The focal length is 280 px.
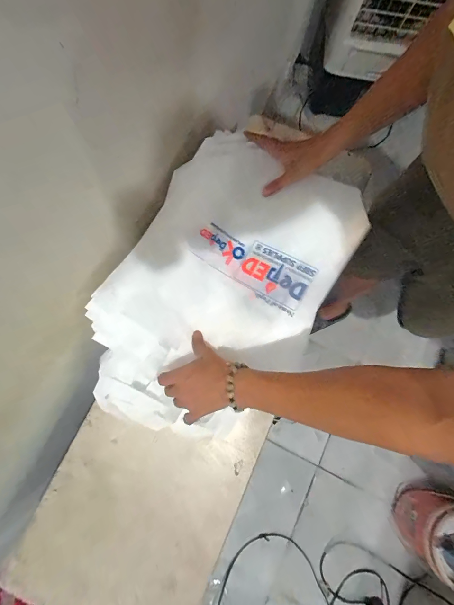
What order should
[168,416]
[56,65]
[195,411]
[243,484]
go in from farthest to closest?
[243,484]
[168,416]
[195,411]
[56,65]

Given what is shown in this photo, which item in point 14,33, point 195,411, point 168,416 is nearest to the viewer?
point 14,33

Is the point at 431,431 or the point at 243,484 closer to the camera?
the point at 431,431

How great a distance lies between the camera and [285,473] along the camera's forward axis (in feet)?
3.354

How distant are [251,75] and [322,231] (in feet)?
2.345

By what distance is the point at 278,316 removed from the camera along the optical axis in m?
0.524

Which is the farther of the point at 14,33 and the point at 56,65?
the point at 56,65

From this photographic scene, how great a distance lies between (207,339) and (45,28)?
0.426 metres

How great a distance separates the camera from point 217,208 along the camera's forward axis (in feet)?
1.792

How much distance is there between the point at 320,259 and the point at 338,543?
1.020 metres

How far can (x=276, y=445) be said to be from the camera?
1067 millimetres

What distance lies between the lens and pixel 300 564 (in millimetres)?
929

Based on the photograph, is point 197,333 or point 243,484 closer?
point 197,333

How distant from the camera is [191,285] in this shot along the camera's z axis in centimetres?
52.1

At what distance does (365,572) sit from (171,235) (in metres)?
1.229

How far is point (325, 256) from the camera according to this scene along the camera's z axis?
1.693 feet

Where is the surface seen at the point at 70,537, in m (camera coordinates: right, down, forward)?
(-0.311, 0.465, 0.542)

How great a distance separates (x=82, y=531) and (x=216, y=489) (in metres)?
0.277

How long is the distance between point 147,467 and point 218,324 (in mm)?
361

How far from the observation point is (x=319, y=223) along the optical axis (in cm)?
53.1

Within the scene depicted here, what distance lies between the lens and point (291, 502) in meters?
0.979

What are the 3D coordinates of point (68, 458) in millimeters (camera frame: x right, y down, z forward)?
(-336, 331, 581)

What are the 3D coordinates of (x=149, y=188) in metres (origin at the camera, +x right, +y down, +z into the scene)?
(-0.152, -0.223, 0.549)
